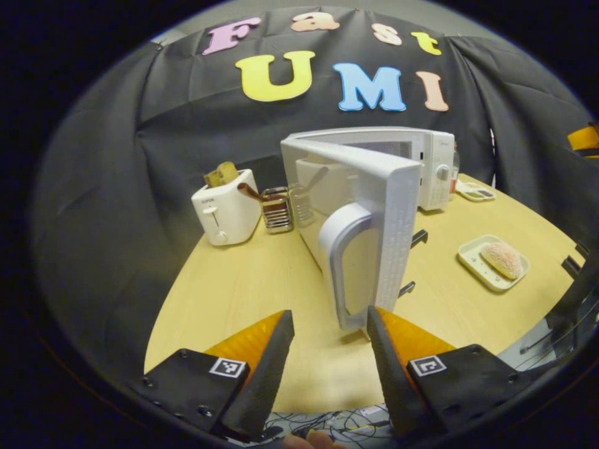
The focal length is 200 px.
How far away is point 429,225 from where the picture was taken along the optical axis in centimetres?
44.9

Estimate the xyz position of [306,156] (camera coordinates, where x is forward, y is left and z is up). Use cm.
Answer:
(25.4, -0.7, 10.3)

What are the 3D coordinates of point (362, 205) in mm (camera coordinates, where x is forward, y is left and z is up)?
(147, -48, 17)

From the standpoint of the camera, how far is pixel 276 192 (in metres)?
0.573

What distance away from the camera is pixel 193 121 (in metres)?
0.654

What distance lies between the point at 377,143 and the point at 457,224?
1.112 feet

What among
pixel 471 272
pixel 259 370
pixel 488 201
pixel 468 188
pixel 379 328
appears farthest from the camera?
pixel 468 188

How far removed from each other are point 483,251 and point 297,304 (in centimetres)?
42.7

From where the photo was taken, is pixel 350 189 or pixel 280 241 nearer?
pixel 350 189

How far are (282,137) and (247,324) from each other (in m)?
0.778

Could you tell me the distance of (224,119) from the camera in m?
0.686

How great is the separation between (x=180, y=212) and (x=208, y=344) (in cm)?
75.2

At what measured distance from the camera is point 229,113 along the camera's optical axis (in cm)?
67.8

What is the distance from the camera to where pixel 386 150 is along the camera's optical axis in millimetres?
402

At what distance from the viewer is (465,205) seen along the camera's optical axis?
501 mm

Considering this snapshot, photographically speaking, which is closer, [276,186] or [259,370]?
[259,370]

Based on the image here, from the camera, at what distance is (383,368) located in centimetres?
7.2

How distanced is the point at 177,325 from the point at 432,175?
0.708 m

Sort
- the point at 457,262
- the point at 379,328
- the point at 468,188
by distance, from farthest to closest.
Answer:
the point at 468,188 → the point at 457,262 → the point at 379,328

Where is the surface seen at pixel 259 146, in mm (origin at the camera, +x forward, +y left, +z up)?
(773, 180, 373)

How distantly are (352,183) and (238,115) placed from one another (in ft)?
2.576

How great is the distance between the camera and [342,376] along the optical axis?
18.4 centimetres

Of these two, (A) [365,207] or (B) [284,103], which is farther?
(B) [284,103]
